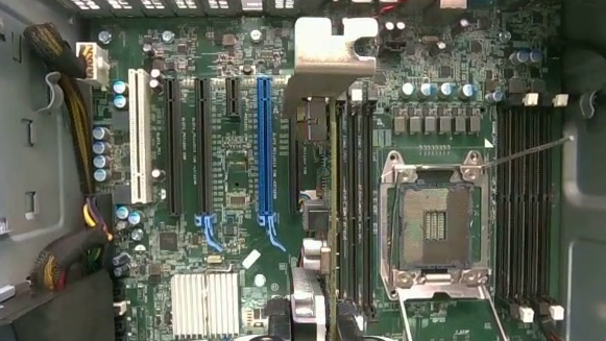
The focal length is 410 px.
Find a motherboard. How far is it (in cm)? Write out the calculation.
Location: (216, 183)
Opposite edges: (98, 187), (558, 187)
Apparent span = 558 - 98 = 460 px
True span ≈ 31.6 cm
Distance = focal length * true span / apparent span = 410 * 31.6 / 460 = 28.2 cm
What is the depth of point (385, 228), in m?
0.28
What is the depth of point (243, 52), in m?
0.28
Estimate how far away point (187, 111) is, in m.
0.28
